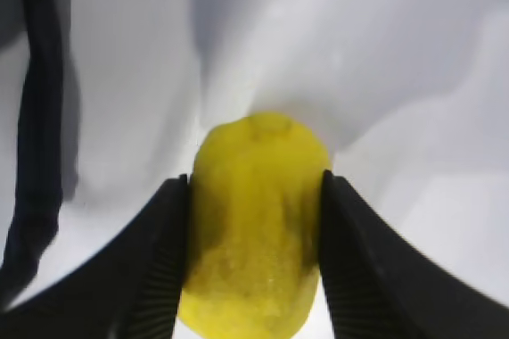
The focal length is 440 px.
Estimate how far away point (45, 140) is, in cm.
15.4
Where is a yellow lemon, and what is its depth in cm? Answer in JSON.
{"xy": [251, 278], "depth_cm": 10.6}
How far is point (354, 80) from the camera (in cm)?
13.7
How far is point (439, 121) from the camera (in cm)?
13.5
